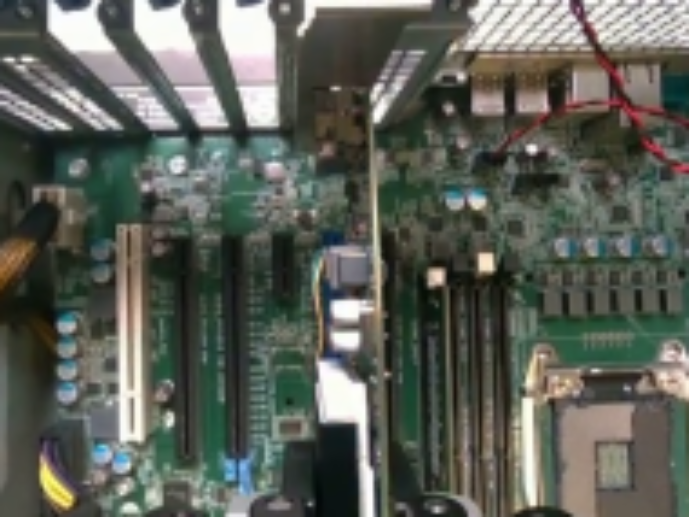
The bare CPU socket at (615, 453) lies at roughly 25.5 centimetres from the camera.
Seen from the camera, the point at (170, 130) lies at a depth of 23.4 centimetres.
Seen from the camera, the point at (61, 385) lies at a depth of 22.6 centimetres.
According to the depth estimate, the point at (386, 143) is 24.9 centimetres from the camera.
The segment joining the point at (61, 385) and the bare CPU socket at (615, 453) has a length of 23.0 centimetres.
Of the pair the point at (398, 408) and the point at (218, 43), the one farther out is the point at (398, 408).
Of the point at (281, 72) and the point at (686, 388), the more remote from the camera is the point at (686, 388).
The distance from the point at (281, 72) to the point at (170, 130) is 8.2 centimetres.
